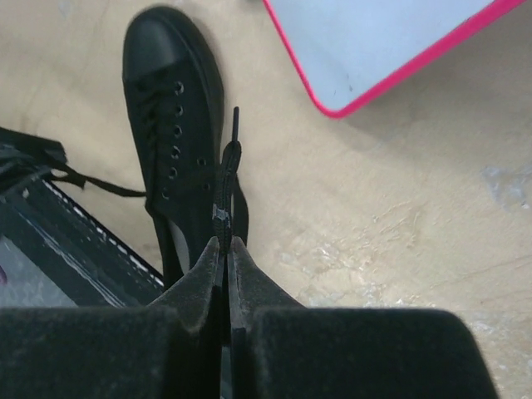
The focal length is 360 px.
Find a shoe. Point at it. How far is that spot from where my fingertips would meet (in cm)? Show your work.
Where the fingertips would meet: at (225, 242), depth ≈ 15.0 cm
Shoe: at (172, 82), depth ≈ 27.6 cm
Forward = object depth − fingertip depth = 27.6 − 15.0 = 12.6 cm
Right of the fingertips ≈ -4.2 cm
Down from the fingertips ≈ -10.9 cm
Straight-line distance = √(forward² + right² + down²) = √(12.6² + (-4.2)² + (-10.9)²) = 17.2 cm
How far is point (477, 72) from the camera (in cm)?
23.3
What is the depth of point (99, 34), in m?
0.348
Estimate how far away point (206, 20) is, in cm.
30.0
